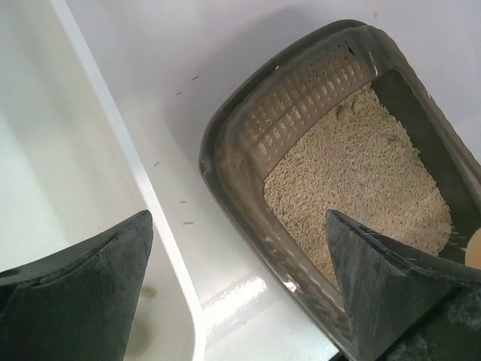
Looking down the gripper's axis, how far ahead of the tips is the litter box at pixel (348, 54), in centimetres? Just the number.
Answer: 20.9
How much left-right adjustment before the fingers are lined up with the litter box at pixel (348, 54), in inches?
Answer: right: 4.4
